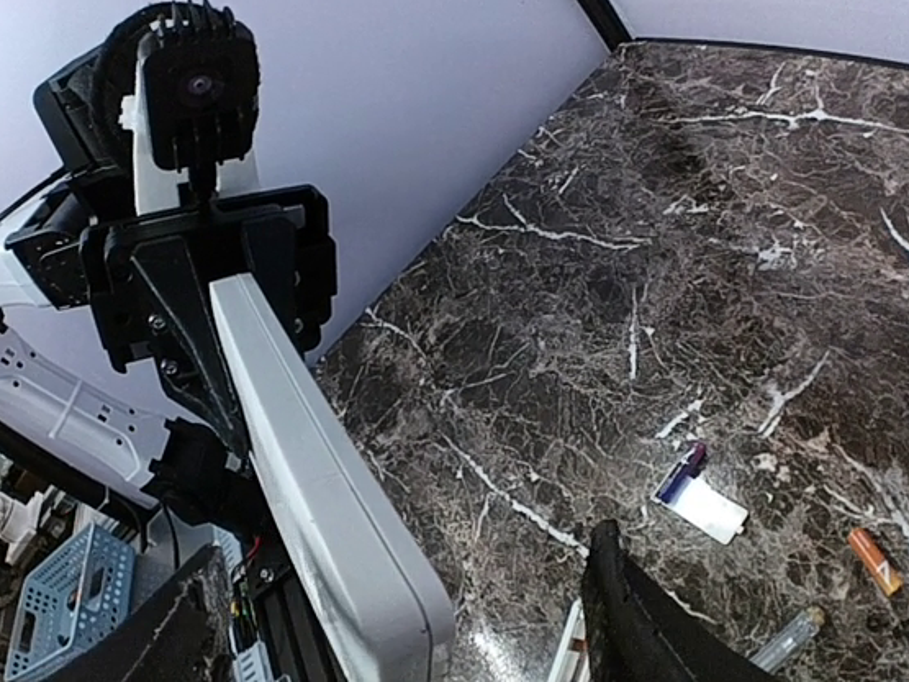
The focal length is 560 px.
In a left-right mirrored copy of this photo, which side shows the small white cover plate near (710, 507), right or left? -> left
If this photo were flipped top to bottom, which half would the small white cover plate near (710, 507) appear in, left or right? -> right
